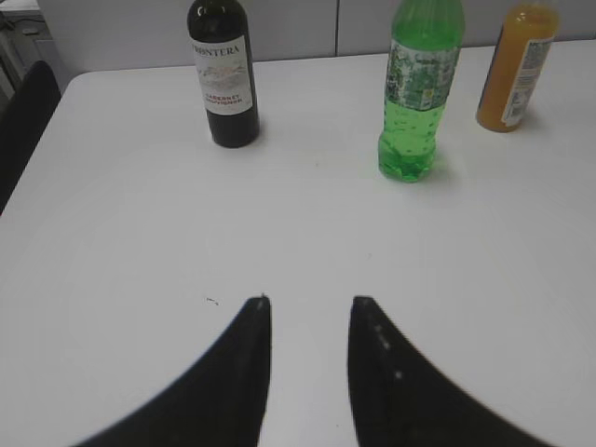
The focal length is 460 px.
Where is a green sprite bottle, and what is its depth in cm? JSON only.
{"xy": [426, 30], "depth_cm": 38.0}
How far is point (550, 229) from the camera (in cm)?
46.0
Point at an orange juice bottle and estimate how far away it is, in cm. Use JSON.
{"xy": [531, 25], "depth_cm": 46.9}
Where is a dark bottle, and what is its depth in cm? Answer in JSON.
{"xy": [218, 23], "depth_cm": 45.2}
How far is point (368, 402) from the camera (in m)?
0.095
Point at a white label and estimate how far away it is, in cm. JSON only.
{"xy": [222, 62], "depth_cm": 47.5}
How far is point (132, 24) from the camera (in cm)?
64.7
